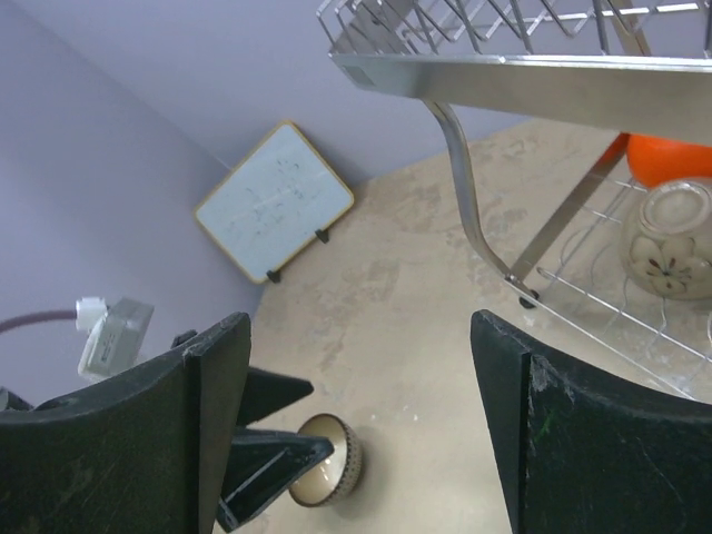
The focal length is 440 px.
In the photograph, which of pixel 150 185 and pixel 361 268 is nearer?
pixel 361 268

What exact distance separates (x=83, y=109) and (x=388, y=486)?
83.8cm

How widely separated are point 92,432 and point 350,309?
0.68m

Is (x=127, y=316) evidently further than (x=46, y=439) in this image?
Yes

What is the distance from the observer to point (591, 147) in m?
0.57

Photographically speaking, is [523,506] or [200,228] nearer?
[523,506]

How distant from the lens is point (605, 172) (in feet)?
1.55

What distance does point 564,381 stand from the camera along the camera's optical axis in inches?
3.34

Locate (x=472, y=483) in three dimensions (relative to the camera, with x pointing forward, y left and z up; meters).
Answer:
(0.465, -0.117, -0.225)

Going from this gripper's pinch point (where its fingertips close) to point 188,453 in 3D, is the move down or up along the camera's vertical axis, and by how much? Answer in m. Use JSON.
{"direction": "down", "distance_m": 0.024}

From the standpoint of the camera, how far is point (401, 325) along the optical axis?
64.9cm

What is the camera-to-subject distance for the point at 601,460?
2.68 inches

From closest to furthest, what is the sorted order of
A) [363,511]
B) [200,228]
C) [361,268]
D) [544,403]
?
[544,403], [363,511], [361,268], [200,228]

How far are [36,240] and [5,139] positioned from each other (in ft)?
0.57

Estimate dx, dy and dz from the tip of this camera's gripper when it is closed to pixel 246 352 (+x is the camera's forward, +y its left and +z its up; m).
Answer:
(-0.007, 0.037, -0.010)

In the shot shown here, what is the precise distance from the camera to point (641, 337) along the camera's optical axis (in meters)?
0.42

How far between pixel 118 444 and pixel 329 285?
29.59 inches

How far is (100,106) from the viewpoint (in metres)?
0.83

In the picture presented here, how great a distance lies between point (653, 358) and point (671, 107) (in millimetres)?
362

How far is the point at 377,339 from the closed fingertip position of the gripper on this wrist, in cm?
52.5

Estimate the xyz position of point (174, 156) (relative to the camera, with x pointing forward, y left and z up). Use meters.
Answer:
(0.917, 0.400, 0.247)

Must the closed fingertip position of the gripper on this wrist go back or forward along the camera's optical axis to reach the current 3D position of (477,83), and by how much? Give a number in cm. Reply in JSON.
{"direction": "forward", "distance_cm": 4.1}

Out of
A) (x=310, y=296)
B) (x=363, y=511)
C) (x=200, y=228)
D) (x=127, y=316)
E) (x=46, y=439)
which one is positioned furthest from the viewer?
(x=200, y=228)

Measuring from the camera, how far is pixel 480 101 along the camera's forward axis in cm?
20.0

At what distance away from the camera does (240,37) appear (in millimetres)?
707

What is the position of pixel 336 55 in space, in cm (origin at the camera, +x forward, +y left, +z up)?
(28.1, 1.7, 14.1)

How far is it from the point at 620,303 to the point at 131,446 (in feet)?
1.60
